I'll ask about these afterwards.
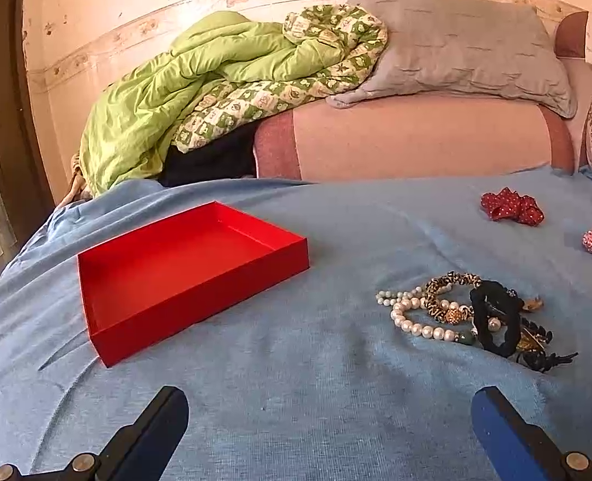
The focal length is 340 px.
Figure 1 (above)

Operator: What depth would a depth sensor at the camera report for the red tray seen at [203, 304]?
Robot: Approximately 298 mm.
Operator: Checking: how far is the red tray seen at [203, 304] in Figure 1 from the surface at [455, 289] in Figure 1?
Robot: Approximately 238 mm.
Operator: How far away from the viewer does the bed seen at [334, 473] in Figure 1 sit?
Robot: Approximately 146 mm.
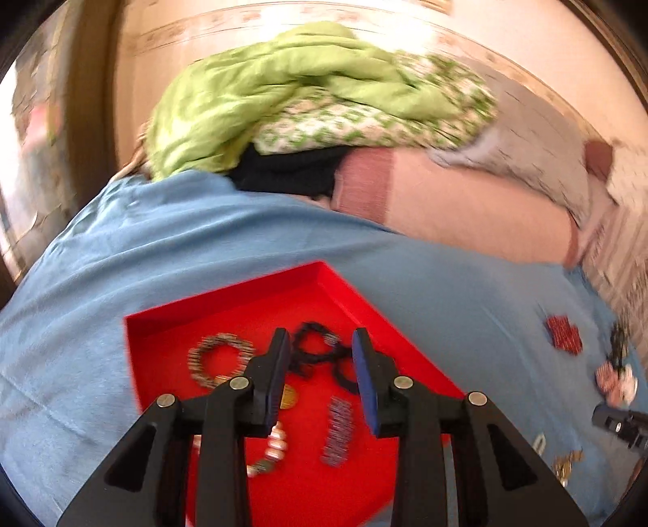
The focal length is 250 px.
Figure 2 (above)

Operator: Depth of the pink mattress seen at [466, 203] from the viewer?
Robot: Approximately 471 mm.
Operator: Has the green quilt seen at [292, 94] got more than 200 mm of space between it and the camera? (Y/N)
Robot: Y.
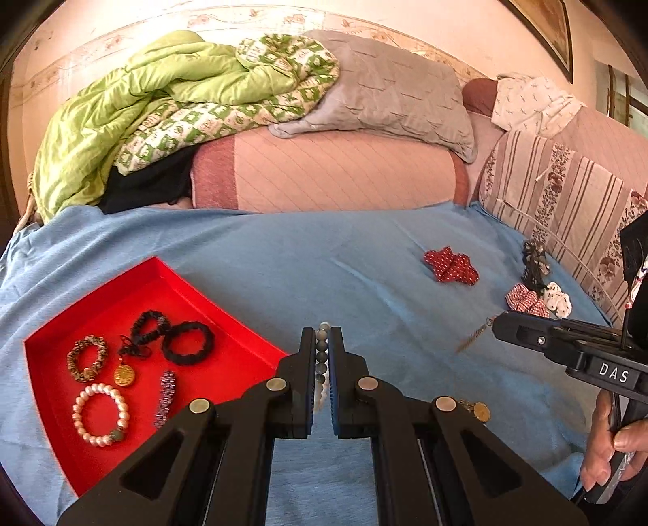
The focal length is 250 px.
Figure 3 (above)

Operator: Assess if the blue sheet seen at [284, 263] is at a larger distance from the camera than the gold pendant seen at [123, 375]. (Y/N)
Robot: Y.
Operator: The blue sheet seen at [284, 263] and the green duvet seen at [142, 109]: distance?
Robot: Approximately 519 mm.
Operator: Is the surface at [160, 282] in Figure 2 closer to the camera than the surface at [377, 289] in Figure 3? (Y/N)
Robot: Y.
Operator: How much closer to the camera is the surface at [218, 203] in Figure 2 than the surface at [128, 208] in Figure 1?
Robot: 223 mm.
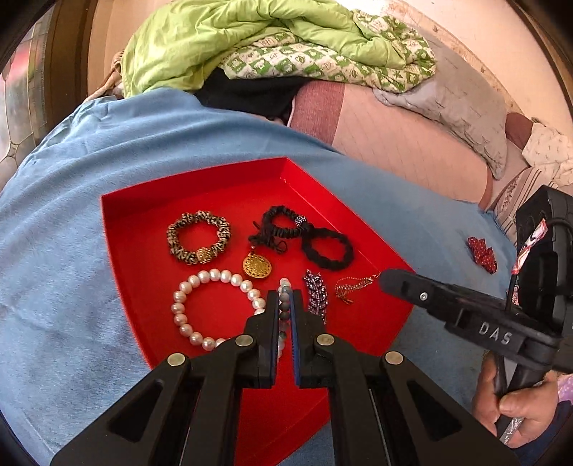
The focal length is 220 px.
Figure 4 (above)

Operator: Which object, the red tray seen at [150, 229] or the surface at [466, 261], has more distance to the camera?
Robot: The surface at [466, 261].
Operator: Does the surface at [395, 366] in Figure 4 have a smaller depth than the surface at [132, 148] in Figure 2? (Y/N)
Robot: Y.
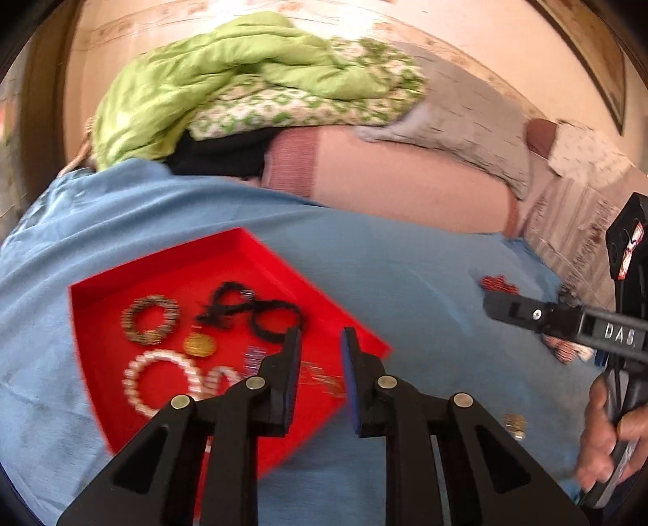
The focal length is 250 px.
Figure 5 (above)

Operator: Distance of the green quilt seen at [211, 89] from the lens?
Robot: Approximately 405 mm.
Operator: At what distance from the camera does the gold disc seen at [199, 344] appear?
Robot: Approximately 196 mm.
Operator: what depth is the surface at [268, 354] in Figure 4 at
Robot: Approximately 75 mm.
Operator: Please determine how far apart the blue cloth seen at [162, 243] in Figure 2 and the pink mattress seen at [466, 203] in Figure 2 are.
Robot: Approximately 581 mm.
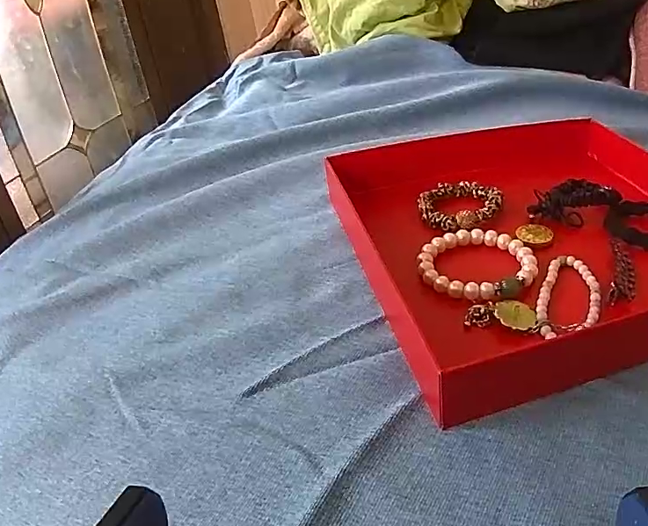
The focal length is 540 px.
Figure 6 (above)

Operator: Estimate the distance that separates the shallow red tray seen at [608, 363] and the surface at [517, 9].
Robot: Approximately 577 mm.
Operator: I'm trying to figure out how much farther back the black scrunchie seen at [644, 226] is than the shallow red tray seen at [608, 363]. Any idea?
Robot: Approximately 102 mm.
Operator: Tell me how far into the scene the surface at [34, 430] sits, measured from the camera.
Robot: Approximately 261 mm.
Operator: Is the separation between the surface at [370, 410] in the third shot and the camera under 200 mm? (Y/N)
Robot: Y.
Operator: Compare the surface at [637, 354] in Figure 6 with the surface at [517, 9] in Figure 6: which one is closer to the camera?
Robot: The surface at [637, 354] in Figure 6.
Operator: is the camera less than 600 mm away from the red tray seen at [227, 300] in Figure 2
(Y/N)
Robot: Y.
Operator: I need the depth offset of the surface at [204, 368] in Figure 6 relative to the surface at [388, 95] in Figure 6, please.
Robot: Approximately -276 mm.
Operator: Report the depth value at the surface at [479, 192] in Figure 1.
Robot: Approximately 542 mm.
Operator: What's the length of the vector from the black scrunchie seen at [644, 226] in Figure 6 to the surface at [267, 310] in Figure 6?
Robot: Approximately 256 mm.
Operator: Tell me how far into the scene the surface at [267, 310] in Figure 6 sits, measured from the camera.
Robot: Approximately 312 mm.
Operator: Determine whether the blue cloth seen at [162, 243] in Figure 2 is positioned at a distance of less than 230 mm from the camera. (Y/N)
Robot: N.
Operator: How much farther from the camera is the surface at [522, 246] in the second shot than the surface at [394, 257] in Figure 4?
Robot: 280 mm.
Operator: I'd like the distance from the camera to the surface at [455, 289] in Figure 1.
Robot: Approximately 291 mm.
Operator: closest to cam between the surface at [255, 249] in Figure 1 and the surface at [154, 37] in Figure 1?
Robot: The surface at [255, 249] in Figure 1.
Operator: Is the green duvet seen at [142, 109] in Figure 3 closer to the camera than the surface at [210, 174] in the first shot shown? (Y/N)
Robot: Y.
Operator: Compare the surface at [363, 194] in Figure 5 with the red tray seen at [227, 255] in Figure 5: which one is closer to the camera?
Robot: The red tray seen at [227, 255] in Figure 5.
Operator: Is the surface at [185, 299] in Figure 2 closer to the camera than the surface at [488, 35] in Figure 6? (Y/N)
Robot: Y.
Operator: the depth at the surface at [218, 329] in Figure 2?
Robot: Approximately 231 mm.
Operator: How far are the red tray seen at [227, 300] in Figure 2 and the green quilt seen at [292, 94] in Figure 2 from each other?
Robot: Approximately 475 mm.
